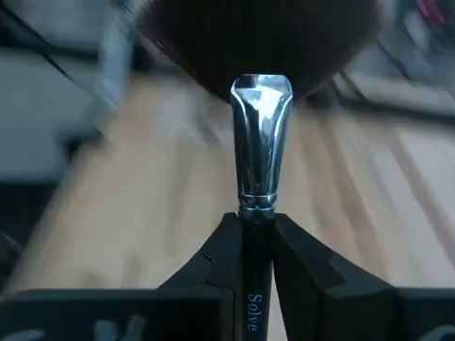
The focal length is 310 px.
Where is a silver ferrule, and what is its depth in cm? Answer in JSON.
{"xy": [262, 91], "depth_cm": 9.2}
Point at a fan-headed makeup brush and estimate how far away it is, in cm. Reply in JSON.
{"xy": [260, 48], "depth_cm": 10.9}
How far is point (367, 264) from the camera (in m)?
0.37
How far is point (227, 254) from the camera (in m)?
0.07
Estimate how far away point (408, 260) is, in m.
0.38
